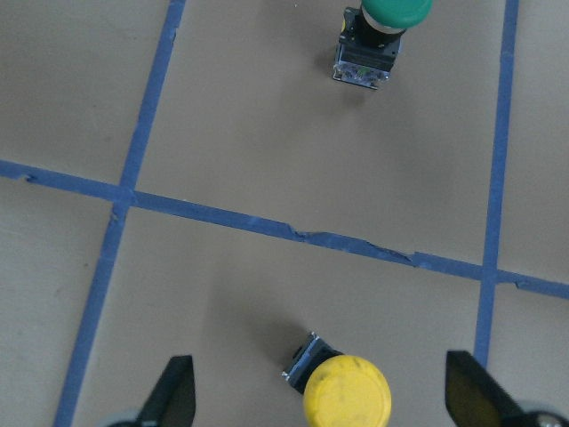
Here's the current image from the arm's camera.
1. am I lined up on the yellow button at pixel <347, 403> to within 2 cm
No.
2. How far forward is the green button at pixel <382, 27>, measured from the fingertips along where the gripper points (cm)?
7.1 cm forward.
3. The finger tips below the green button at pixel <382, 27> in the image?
Yes.
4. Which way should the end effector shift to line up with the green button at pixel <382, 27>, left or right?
The green button at pixel <382, 27>? right.
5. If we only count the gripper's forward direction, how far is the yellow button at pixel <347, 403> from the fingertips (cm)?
2.2 cm or so.
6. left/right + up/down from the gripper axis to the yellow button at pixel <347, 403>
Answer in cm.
Go 1.5 cm right and 2.8 cm down.
